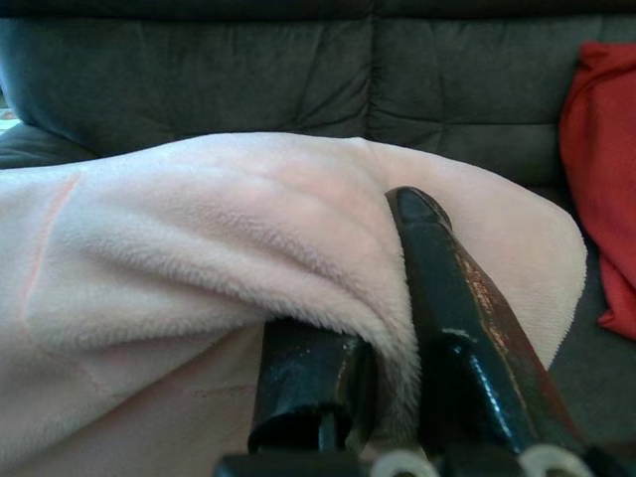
Estimate the distance from the camera to point x=567, y=275. Measure in cm. -> Somewhere near 9 cm.
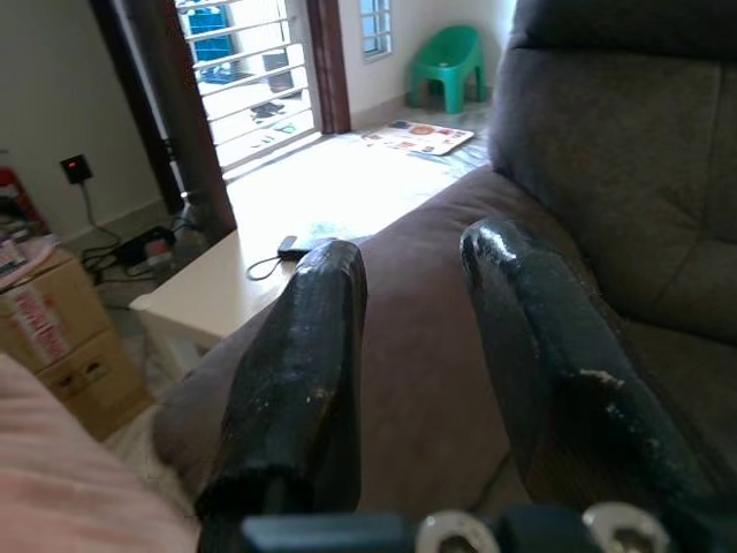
Estimate the distance from the camera to point x=19, y=339. Measure in cm. -> Somewhere near 86 cm.
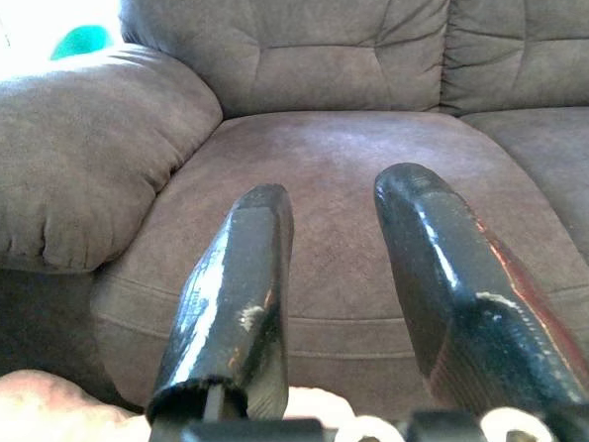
Estimate the distance from the camera to point x=163, y=275. Measure in cm. -> Somewhere near 39 cm.
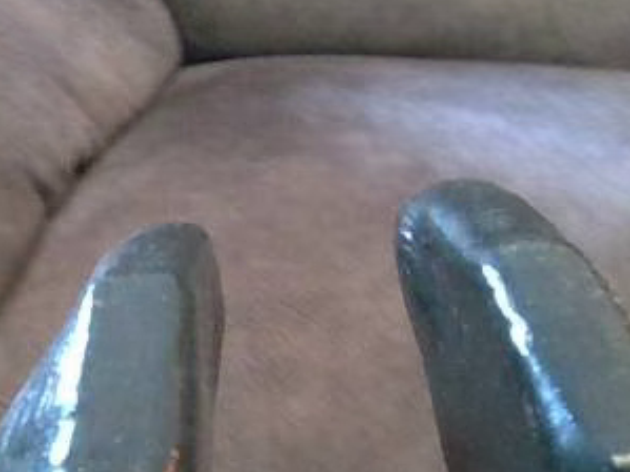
Estimate the distance from the camera to point x=243, y=451. Measure in cm. -> Somewhere near 37 cm.
